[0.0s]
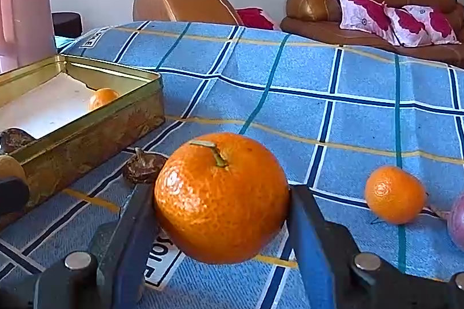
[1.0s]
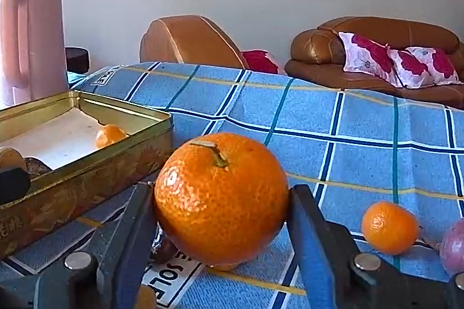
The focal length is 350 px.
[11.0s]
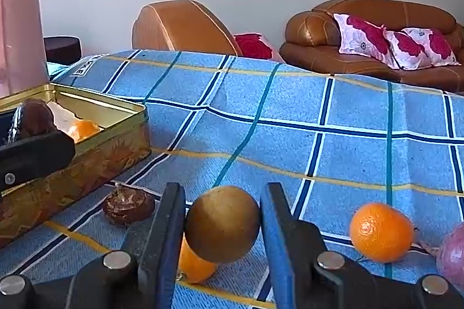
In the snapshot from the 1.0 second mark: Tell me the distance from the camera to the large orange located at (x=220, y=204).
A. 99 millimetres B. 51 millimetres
A. 99 millimetres
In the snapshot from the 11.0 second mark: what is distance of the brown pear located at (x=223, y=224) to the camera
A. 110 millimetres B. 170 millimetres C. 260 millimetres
A. 110 millimetres
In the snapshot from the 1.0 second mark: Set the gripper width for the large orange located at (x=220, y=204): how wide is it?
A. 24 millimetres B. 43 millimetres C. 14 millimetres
B. 43 millimetres
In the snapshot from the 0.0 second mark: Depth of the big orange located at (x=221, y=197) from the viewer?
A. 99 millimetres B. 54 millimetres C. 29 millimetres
A. 99 millimetres
